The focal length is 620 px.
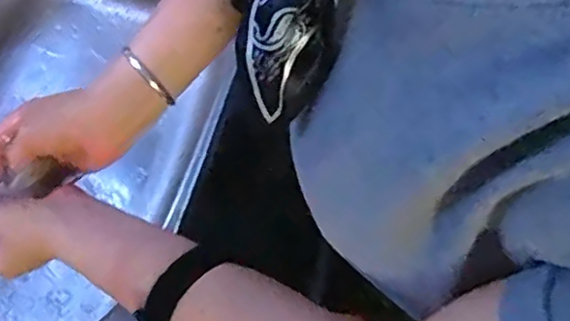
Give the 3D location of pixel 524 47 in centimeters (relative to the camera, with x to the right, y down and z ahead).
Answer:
(5.2, -2.6, 15.4)

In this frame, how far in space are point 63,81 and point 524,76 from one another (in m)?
0.725

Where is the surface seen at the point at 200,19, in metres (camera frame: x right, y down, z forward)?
(-0.060, -0.100, 0.430)

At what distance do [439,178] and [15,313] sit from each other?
0.600 m

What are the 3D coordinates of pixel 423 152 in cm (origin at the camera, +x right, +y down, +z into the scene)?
(3.6, -0.3, 18.6)

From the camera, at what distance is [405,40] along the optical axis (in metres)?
0.186

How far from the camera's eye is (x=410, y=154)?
190mm

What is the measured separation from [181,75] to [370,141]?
0.835ft

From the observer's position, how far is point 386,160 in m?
0.201

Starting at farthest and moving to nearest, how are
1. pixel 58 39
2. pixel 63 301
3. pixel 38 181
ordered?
pixel 58 39
pixel 63 301
pixel 38 181

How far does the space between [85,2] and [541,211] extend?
2.520ft

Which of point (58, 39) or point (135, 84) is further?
point (58, 39)

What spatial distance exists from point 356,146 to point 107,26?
68.5 cm

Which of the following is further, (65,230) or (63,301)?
(63,301)

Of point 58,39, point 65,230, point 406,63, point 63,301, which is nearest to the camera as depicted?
point 406,63

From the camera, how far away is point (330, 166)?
23.4 cm

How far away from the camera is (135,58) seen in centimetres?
42.4

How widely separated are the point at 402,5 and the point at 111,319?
419 mm

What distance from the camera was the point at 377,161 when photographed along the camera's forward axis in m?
0.206

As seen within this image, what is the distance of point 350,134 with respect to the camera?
21.7cm

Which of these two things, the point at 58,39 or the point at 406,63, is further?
the point at 58,39

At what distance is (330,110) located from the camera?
22.6 centimetres

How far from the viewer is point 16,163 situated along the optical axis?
0.440m
